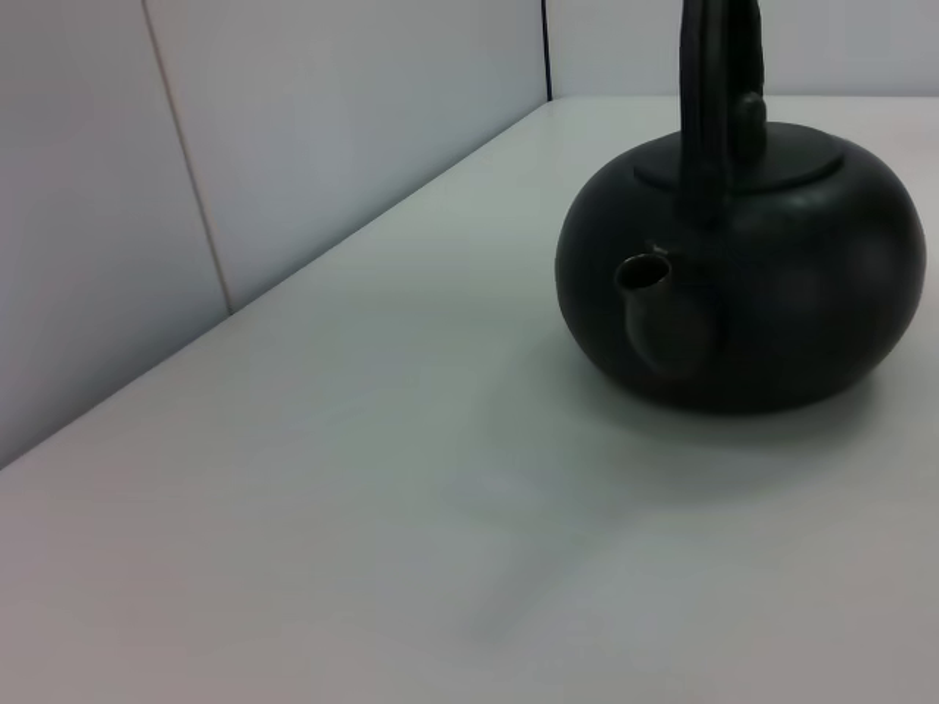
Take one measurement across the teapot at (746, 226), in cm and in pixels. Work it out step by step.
Real span: about 11.6 cm
Opposite edges: (620, 156), (912, 317)
Span in the image = sqrt((912 - 620)^2 + (317 - 156)^2) = 333 px
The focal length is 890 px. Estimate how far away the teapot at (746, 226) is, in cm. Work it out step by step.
Depth = focal length * real span / span in the image = 890 * 11.6 / 333 = 31.0 cm
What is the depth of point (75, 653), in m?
0.279
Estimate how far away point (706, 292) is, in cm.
28.9
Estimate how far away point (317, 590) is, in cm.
28.8
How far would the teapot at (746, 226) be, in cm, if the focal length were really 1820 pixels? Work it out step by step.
Depth = focal length * real span / span in the image = 1820 * 11.6 / 333 = 63.4 cm
